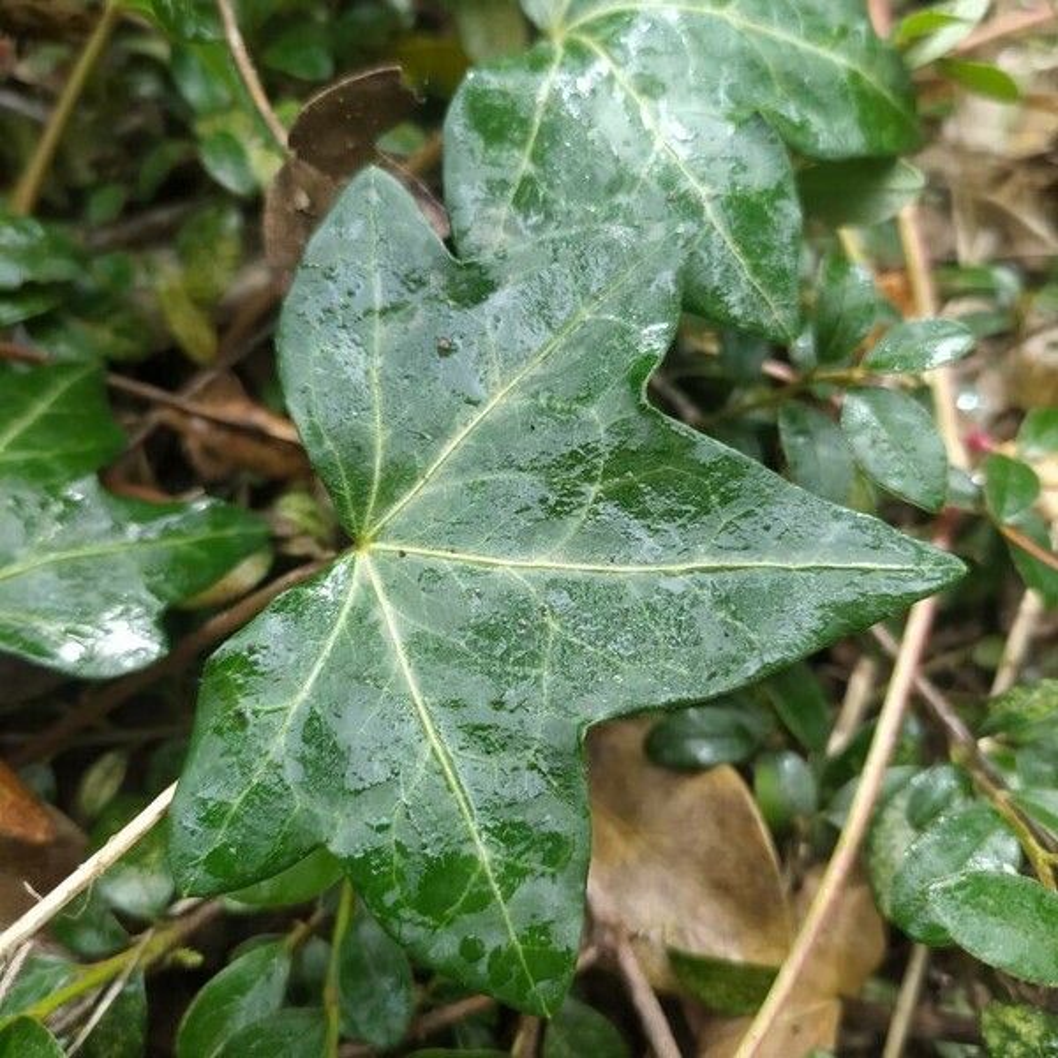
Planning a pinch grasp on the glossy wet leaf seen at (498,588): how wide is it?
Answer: About 0.070m
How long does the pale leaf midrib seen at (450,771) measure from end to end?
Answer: About 0.046m
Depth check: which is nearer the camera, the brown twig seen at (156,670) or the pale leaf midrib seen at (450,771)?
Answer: The pale leaf midrib
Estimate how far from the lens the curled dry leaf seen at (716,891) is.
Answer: About 0.195m
